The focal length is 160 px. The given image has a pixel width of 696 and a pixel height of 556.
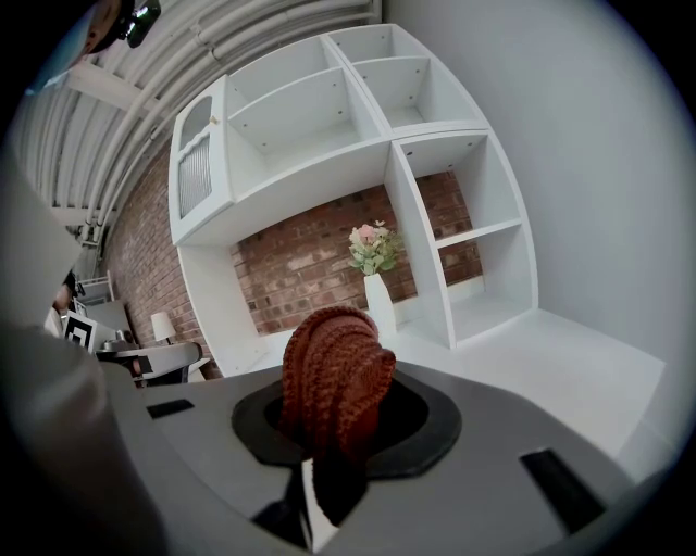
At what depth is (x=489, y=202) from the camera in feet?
1.237

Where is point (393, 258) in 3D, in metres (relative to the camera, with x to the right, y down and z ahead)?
(0.136, -0.051, 0.491)

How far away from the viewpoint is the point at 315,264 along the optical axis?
0.671 m

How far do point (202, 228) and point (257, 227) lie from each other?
206 millimetres

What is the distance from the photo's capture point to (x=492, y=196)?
14.06 inches

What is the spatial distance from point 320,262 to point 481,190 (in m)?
0.631

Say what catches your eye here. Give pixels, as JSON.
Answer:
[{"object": "cloth", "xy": [336, 375]}]

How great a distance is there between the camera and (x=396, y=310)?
0.582m

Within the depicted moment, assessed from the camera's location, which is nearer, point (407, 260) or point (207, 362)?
point (407, 260)

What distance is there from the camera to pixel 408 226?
43.0 cm

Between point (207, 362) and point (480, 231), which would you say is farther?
point (207, 362)

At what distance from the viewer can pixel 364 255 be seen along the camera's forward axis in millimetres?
458

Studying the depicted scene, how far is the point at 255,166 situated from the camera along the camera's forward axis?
0.474 metres

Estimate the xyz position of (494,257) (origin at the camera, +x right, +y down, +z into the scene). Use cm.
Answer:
(48.2, -5.9, 43.8)

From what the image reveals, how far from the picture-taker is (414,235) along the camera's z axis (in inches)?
15.97

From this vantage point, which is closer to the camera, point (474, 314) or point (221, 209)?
point (221, 209)

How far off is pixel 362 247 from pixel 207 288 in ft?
1.829

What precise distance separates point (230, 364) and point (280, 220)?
0.569 meters
